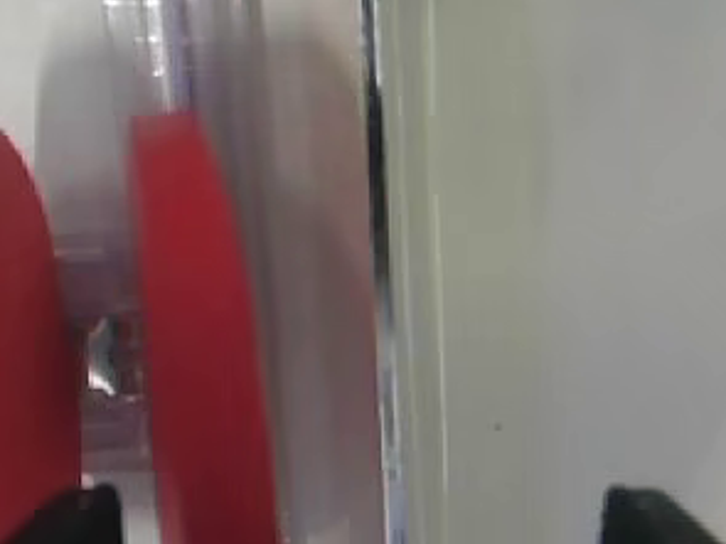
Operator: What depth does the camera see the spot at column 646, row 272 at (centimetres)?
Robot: 18.6 centimetres.
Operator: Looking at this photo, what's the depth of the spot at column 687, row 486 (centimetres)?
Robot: That's 19.9 centimetres.
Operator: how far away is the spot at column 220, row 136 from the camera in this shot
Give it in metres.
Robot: Around 0.176 metres.
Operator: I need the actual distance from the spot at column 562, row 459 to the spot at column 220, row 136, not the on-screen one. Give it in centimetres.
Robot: My estimate is 7.6 centimetres.
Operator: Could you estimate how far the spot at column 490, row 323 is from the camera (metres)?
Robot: Its depth is about 0.188 metres.
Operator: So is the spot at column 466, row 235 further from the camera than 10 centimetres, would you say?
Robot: Yep.
